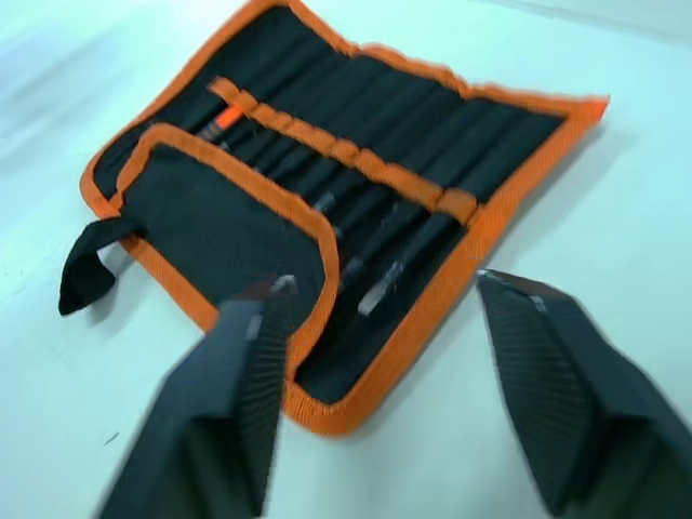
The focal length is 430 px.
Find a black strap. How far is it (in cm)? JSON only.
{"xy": [88, 281], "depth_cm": 19.3}
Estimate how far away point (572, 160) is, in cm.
17.5
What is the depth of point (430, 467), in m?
0.13
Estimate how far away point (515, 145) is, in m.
0.17
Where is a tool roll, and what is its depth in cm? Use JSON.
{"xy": [316, 157], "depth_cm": 20.4}
